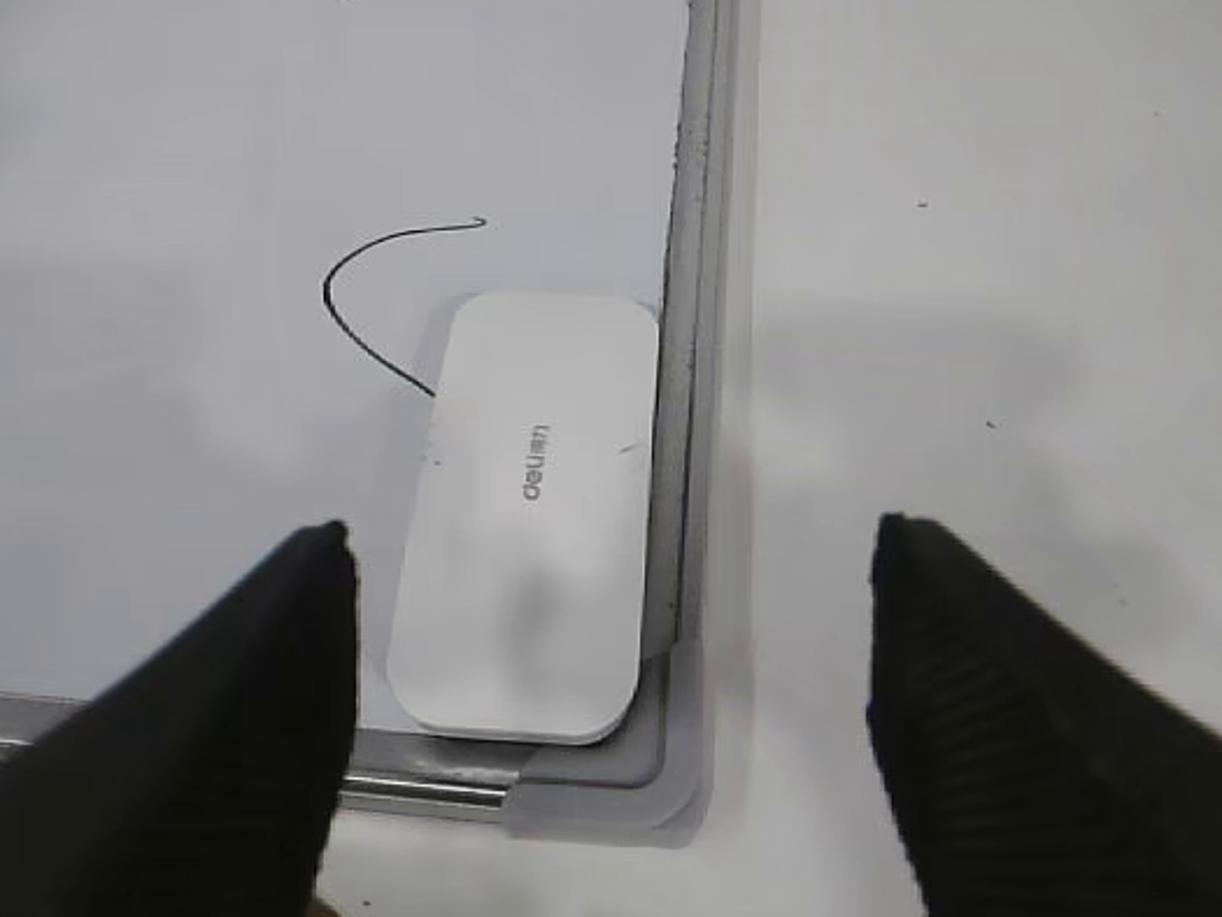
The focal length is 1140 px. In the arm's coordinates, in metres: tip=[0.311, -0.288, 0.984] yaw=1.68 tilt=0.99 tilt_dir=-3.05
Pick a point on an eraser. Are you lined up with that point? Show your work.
Eraser: at (527, 515)
Spot straight below the gripper: (578, 875)
Error right in the picture ~ -0.014 m
Error up in the picture ~ 0.080 m
Picture right, in the arm's axes = (cos(yaw), sin(yaw)) = (cos(1.68), sin(1.68)) = (-0.109, 0.994)
Picture up, in the arm's axes = (-sin(yaw), cos(yaw)) = (-0.994, -0.109)
Move = error right * picture right + error up * picture up = -0.014 * (-0.109, 0.994) + 0.080 * (-0.994, -0.109) = (-0.078, -0.023) m
Target = tip + move = (0.311, -0.288) + (-0.078, -0.023) = (0.233, -0.311) m
Length of the move = sqrt((-0.078)**2 + (-0.023)**2) = 0.081 m
Lined up (within 0.02 m)? 0.081 >= 0.02, so no
